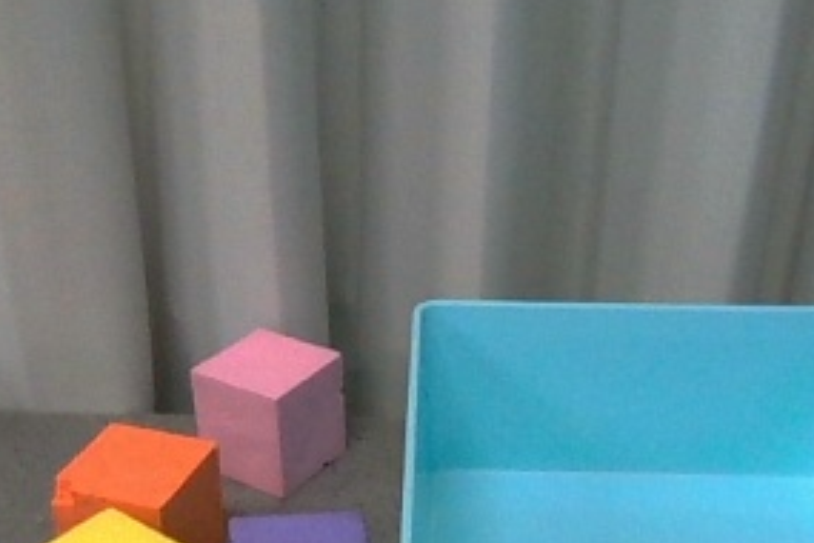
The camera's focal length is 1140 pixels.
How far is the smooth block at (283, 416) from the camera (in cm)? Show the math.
Actual span: about 8.4 cm
Edges: (238, 341), (315, 471)
Apparent span = sqrt((315 - 238)^2 + (471 - 341)^2) = 151 px
Distance = focal length * actual span / apparent span = 1140 * 8.4 / 151 = 63.4 cm
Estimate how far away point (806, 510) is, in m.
0.600
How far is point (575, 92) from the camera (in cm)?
65.1
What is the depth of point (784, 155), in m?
0.643
